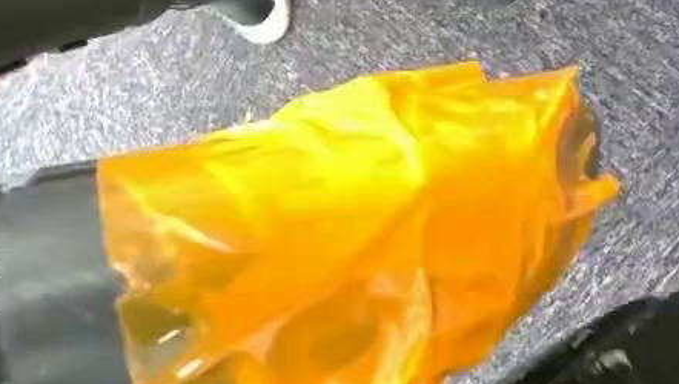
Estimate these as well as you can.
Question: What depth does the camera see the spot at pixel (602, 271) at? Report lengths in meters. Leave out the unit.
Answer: 0.630

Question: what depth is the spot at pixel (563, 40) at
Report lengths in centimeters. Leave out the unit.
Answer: 66.7

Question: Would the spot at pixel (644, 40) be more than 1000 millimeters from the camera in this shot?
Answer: no

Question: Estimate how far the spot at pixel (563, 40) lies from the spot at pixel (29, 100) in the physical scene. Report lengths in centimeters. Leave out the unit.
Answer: 118.2

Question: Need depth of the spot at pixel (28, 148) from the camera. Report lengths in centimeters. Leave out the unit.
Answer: 141.7

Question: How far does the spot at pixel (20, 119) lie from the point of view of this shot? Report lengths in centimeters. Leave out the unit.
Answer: 145.2

